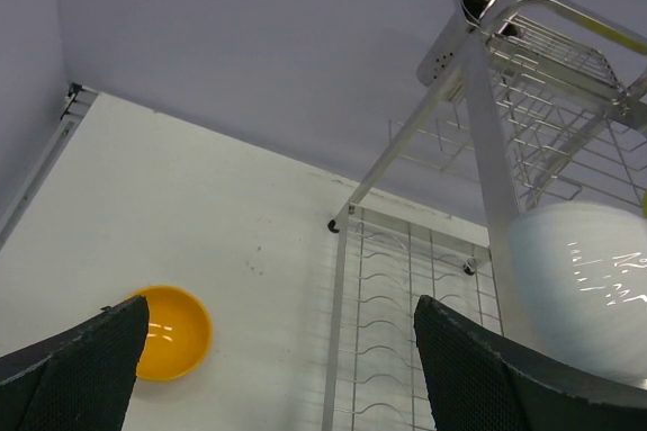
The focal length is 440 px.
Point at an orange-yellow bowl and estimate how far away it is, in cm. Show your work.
Location: (177, 346)
Endpoints: (169, 286), (176, 377)
Size in pixels = √((176 - 169)² + (377 - 286)²) = 91 px
Actual size ≈ 10.4 cm
Distance = focal length × actual size / size in pixels = 440 × 10.4 / 91 = 50.3 cm
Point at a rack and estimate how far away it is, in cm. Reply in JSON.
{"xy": [504, 140], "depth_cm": 33.5}
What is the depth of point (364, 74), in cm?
63.9
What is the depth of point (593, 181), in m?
0.750
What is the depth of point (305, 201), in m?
0.730
